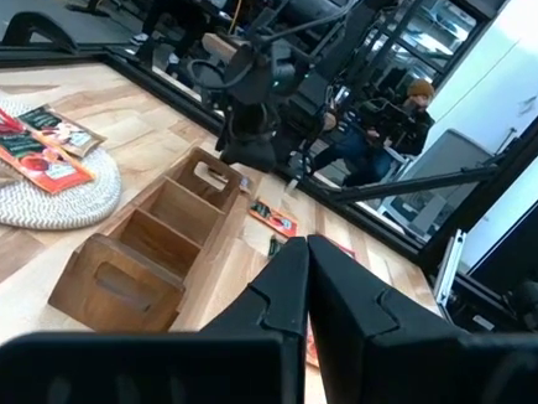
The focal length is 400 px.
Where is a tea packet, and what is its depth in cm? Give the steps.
Position in the image: (64, 133)
Endpoints: (27, 111), (91, 148)
Apparent size = sqrt((91 - 27)^2 + (148 - 111)^2) = 74 px
Real size ≈ 7.4 cm
Depth = focal length * real size / apparent size = 400 * 7.4 / 74 = 40.0 cm
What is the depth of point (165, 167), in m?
0.53
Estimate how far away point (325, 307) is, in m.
0.08
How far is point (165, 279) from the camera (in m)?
0.25
